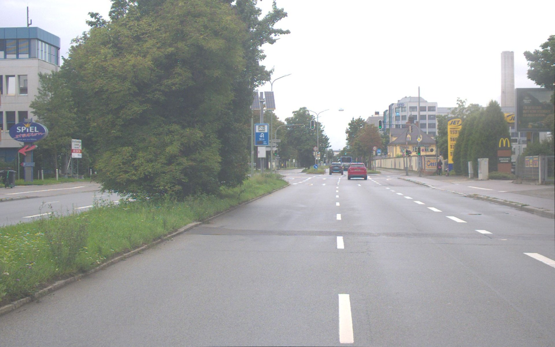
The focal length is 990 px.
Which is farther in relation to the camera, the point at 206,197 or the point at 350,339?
the point at 206,197

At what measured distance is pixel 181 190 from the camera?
2435 cm

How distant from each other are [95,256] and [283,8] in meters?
21.7

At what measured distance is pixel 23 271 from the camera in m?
10.6

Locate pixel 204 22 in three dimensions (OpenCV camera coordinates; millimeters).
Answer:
(-1865, -3847, 26011)

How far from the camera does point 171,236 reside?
18.2 m

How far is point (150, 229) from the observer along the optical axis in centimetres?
1714

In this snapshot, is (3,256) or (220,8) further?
(220,8)

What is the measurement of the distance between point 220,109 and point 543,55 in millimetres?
24860

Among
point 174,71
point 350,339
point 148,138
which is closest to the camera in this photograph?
point 350,339

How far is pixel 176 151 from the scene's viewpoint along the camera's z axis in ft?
82.8

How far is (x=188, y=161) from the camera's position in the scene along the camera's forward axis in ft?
82.0

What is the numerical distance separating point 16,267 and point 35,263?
2.25 feet

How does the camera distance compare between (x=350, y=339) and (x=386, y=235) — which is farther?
(x=386, y=235)

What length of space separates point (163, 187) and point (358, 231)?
18.9 feet

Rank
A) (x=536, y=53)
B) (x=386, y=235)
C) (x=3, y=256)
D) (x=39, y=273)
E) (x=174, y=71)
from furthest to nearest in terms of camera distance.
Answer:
(x=536, y=53)
(x=174, y=71)
(x=386, y=235)
(x=3, y=256)
(x=39, y=273)

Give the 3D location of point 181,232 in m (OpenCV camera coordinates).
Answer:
(-1.84, 1.21, 19.49)

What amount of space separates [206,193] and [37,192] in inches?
1233

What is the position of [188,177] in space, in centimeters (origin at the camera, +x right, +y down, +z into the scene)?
(-219, 18, 2480)

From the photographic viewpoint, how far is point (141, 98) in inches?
1006

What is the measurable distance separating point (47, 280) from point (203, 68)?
1580cm

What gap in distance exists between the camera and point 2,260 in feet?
35.0

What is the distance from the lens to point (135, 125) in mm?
26233
